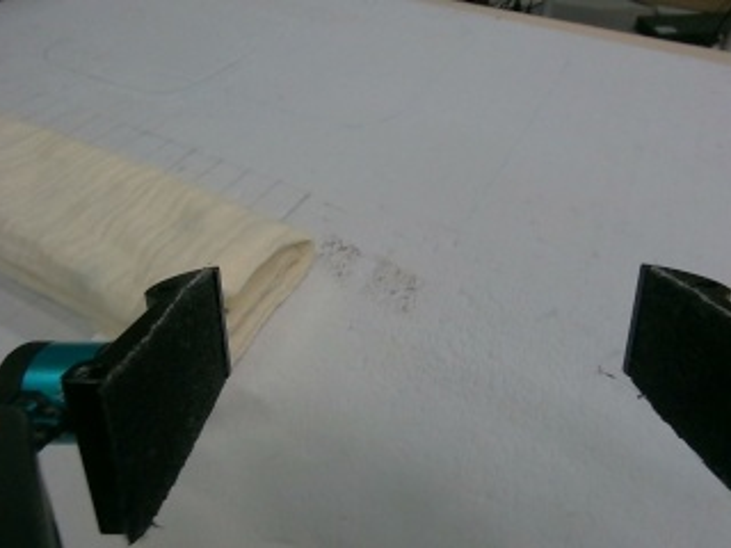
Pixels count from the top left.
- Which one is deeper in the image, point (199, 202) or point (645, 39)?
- Point (645, 39), I'd say.
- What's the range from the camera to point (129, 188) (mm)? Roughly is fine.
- It's 215 mm away.
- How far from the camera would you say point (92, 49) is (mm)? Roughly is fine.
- Roughly 374 mm from the viewpoint.
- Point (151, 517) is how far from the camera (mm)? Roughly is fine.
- It's about 71 mm away.
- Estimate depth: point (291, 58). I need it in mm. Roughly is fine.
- That's 355 mm.
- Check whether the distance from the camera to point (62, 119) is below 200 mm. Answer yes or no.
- No.
